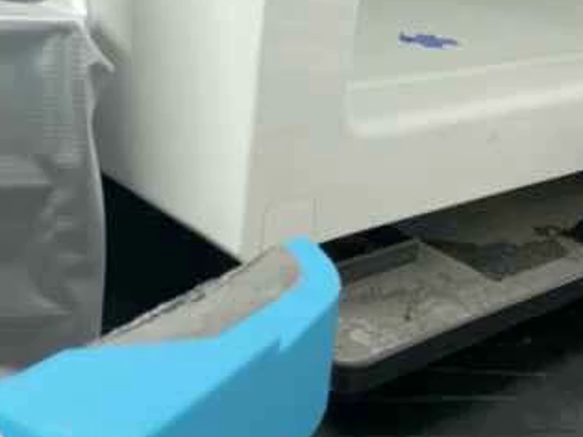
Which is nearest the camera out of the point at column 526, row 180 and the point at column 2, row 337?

The point at column 2, row 337

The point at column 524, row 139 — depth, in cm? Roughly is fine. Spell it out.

Twenty-nine centimetres

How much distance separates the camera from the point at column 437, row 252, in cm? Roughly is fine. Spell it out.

Twenty-nine centimetres

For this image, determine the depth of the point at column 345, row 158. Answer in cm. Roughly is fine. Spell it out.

Twenty-three centimetres

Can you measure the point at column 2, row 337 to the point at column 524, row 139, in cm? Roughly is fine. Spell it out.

Eighteen centimetres

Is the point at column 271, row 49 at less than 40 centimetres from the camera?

Yes

